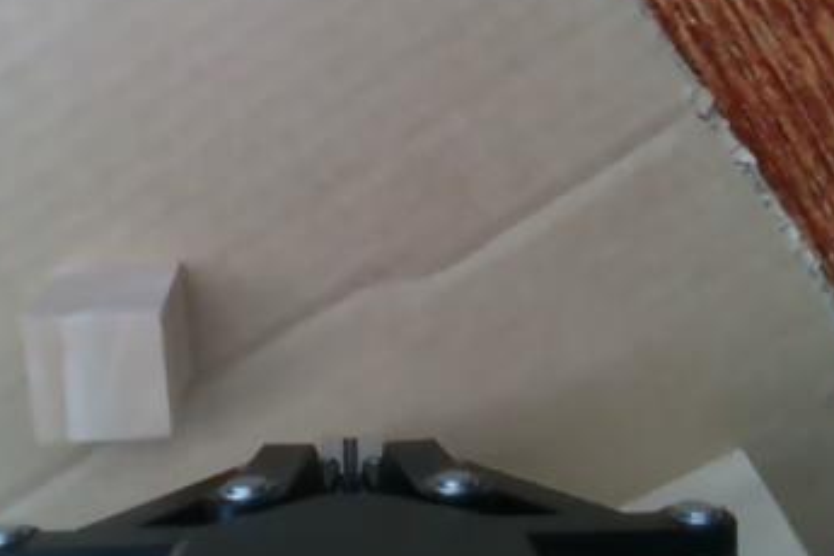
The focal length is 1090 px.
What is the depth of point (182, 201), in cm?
26.1
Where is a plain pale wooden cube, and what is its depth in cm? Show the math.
Position in the image: (107, 339)
Endpoints: (102, 268), (111, 437)
Size in pixels = √((111 - 102)² + (437 - 268)²) = 169 px
Actual size ≈ 3.9 cm
Distance = focal length × actual size / size in pixels = 1090 × 3.9 / 169 = 25.2 cm
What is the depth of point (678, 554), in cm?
12.6
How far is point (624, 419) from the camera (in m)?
0.28
